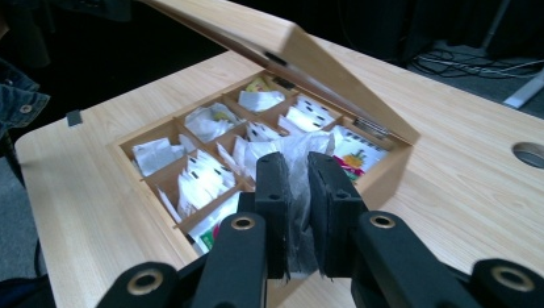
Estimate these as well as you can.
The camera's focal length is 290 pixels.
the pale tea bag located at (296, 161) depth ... 10.4 centimetres
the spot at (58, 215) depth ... 33.7 centimetres
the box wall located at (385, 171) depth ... 26.0 centimetres
